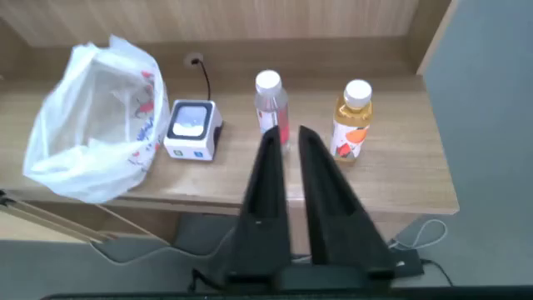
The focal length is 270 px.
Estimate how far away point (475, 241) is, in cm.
111.3
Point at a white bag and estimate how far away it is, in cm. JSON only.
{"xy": [95, 151], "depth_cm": 50.8}
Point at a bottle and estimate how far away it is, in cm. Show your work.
Location: (352, 117)
Endpoints: (334, 118), (369, 122)
Apparent size = √((369 - 334)² + (122 - 118)²) = 35 px
Actual size ≈ 5.5 cm
Depth = focal length × actual size / apparent size = 270 × 5.5 / 35 = 42.4 cm
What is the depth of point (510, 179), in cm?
122.5
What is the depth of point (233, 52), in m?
0.709
